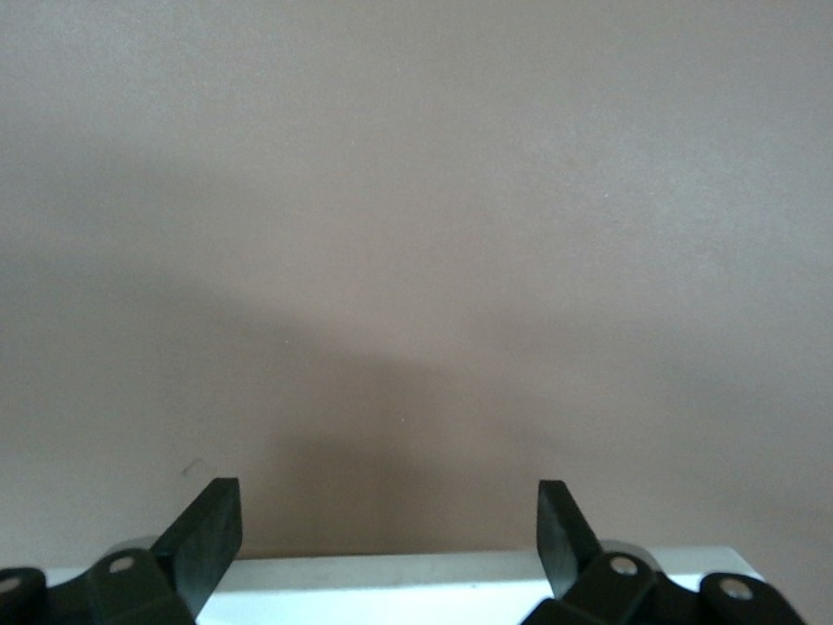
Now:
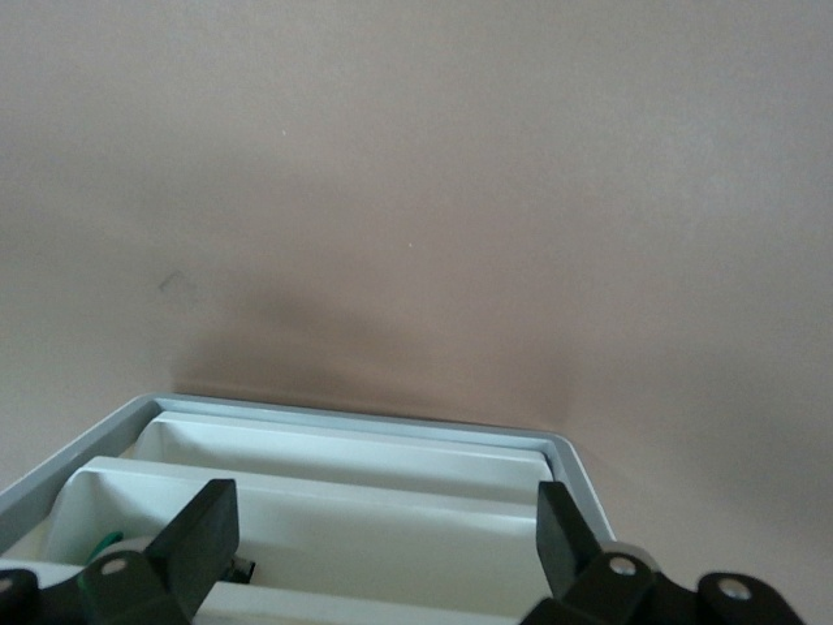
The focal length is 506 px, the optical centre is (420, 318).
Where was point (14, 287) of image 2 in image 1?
[44, 488]
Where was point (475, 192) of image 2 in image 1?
[453, 376]
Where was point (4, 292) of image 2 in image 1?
[34, 493]
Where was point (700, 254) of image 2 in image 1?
[636, 406]
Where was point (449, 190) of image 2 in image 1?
[431, 377]
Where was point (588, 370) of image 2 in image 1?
hidden
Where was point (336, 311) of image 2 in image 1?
[343, 479]
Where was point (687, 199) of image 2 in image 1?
[622, 367]
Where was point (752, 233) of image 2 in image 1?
[674, 387]
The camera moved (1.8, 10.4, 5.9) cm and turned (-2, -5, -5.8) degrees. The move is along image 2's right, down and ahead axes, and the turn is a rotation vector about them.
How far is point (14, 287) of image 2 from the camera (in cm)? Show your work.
Match in image 1: (44, 488)
Lens distortion: small
Corrected for the turn = (44, 488) rotated by (2, 5, 5.8) degrees = (99, 425)
Shift in y = 425 - 287 = 138 px
Pixels from centre = 425 - 318 = 107 px
Depth = (focal length * move down - pixels from centre * move ahead) / shift = (506 * 10.4 - 107 * 5.9) / 138 = (5262.4 - 631.3) / 138 = 4631.1 / 138 = 33.6 cm
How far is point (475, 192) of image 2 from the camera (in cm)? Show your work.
Match in image 1: (453, 376)
Lens distortion: small
Corrected for the turn = (453, 376) rotated by (2, 5, 5.8) degrees = (492, 364)
Shift in y = 364 - 192 = 172 px
Pixels from centre = 364 - 318 = 46 px
Depth = (focal length * move down - pixels from centre * move ahead) / shift = (506 * 10.4 - 46 * 5.9) / 172 = (5262.4 - 271.4) / 172 = 4991 / 172 = 29.0 cm
